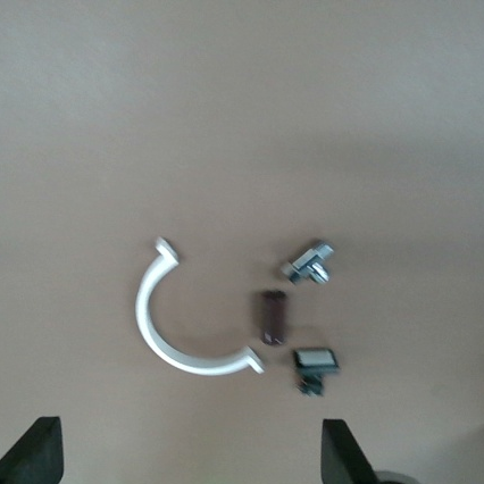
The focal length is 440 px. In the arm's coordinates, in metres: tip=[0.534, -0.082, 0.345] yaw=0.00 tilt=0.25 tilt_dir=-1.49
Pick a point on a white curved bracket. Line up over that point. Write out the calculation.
White curved bracket: at (167, 350)
Going straight down, the gripper lands at: (203, 230)
Error right in the image ≈ -0.048 m
Error up in the image ≈ -0.145 m
Image right, in the arm's axes = (cos(yaw), sin(yaw)) = (cos(0.00), sin(0.00)) = (1.000, 0.000)
Image up, in the arm's axes = (-sin(yaw), cos(yaw)) = (0.000, 1.000)
Move = error right · image right + error up · image up = -0.048 · (1.000, 0.000) + (-0.145) · (0.000, 1.000) = (-0.048, -0.145) m
Goal = tip + move = (0.534, -0.082) + (-0.048, -0.145) = (0.486, -0.227) m
Distance to move = √((-0.048)² + (-0.145)²) = 0.153 m
Lined up to begin with (within 0.02 m)? 0.153 ≥ 0.02, so no
